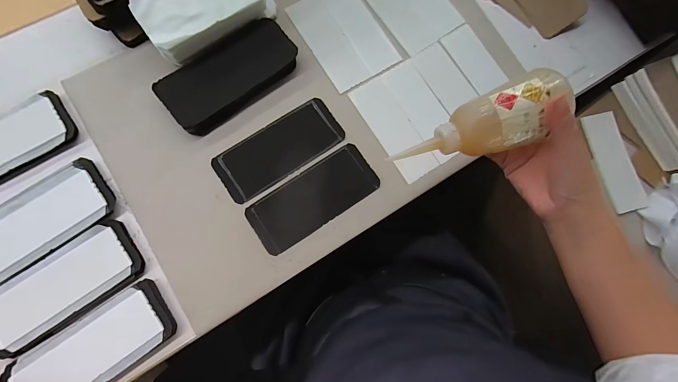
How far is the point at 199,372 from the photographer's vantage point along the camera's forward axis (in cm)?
92.3

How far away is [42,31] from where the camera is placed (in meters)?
0.384

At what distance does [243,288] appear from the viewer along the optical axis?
0.355m

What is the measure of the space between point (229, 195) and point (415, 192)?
9.32 inches

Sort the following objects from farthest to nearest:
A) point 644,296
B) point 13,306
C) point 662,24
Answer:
point 662,24, point 13,306, point 644,296

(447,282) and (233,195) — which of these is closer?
(233,195)

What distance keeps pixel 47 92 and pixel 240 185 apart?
0.844ft

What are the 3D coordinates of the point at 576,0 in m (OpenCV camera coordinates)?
(0.340, -0.273, 0.428)

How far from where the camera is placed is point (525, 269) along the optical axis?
0.656 meters

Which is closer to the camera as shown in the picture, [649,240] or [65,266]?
[65,266]

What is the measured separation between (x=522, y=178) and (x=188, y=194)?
0.387 m

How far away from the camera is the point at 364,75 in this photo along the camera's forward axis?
0.409 meters

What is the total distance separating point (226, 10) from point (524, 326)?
0.832m

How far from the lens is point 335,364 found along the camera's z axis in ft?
0.873

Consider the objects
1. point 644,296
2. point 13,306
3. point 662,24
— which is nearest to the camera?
point 644,296

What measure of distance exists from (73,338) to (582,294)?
544 mm

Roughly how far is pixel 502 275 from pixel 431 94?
1.724ft

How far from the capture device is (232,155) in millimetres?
380

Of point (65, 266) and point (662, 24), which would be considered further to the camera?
point (662, 24)

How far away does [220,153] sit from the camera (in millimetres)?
379

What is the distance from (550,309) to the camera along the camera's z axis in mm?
624

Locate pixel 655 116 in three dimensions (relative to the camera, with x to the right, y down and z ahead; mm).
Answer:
(449, -106, 424)

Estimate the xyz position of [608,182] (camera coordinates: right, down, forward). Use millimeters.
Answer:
(389, -12, 431)
